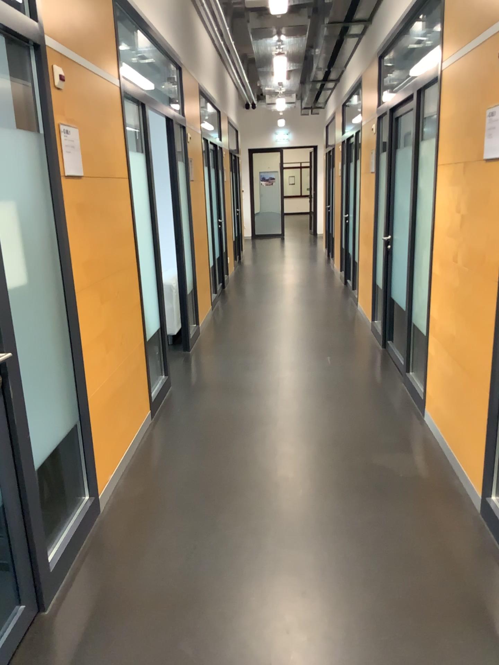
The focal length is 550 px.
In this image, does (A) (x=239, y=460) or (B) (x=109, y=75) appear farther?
(A) (x=239, y=460)

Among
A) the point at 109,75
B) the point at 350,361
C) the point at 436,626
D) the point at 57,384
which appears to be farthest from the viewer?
the point at 350,361

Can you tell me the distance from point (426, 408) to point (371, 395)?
941mm

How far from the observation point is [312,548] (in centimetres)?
235

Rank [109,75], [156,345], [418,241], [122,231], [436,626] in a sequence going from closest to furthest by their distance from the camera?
[436,626] → [109,75] → [122,231] → [418,241] → [156,345]

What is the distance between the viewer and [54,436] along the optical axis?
7.41 feet

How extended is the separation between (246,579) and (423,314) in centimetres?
214

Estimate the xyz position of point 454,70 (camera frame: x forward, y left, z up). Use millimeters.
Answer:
(2570, -964, 1191)

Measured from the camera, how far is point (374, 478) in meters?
2.88

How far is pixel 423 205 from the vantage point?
11.7 feet

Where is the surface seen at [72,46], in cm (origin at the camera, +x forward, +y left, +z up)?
(255, 81, 129)

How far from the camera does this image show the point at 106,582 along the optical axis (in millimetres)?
2191

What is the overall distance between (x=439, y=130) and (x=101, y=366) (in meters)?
2.07

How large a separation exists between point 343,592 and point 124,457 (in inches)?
59.1

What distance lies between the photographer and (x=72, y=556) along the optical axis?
2.33m

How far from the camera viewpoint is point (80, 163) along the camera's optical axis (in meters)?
2.62

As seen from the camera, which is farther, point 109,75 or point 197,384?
point 197,384

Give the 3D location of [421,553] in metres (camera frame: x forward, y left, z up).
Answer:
(2.29, -0.72, -0.95)

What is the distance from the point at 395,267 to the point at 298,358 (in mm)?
1175

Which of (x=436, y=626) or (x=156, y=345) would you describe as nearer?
(x=436, y=626)

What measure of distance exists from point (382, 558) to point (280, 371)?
2381mm

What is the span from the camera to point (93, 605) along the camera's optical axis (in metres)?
2.07

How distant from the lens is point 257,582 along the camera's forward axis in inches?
85.1
